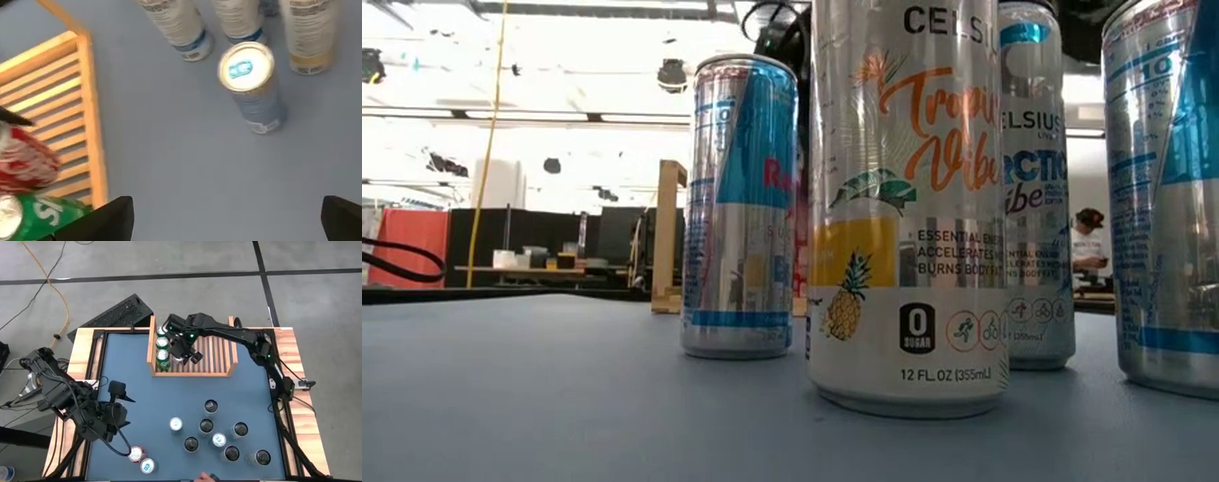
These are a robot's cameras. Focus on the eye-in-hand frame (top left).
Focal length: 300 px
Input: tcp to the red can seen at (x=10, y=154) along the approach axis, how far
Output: The red can seen at (x=10, y=154) is 0.226 meters ahead.
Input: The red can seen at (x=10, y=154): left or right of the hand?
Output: Hmm, left.
